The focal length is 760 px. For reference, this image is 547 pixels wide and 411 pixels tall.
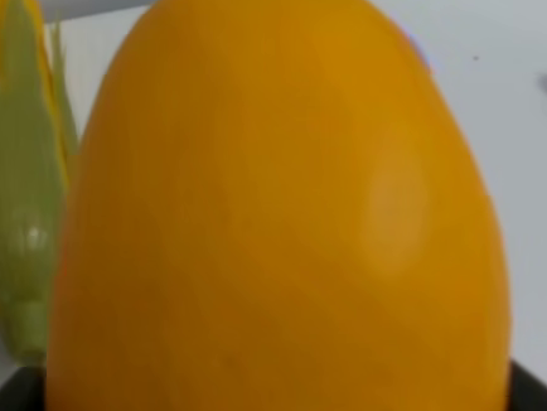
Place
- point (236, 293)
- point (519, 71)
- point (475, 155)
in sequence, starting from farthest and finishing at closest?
1. point (519, 71)
2. point (475, 155)
3. point (236, 293)

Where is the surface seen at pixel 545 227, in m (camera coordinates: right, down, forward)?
(0.104, 0.009, 0.301)

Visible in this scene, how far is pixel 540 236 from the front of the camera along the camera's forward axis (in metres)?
0.297

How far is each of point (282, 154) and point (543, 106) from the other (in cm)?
31.6

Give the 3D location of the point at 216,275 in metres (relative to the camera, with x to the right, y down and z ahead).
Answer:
(-0.006, 0.007, 0.075)

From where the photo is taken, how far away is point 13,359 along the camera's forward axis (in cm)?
21.2

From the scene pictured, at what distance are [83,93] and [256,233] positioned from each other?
248mm

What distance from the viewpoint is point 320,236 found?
7.5 centimetres

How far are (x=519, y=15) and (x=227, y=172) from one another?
387 millimetres

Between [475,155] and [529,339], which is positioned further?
[475,155]

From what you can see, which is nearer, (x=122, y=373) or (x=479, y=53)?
(x=122, y=373)

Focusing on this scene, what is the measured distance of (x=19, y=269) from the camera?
0.655 ft

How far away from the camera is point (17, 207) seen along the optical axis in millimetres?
206

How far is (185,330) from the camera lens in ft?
0.249

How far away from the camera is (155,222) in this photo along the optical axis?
3.04 inches

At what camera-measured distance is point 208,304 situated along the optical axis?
75mm

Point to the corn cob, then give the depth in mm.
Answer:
(0, 204), 206 mm

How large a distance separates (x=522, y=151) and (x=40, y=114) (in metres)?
0.205
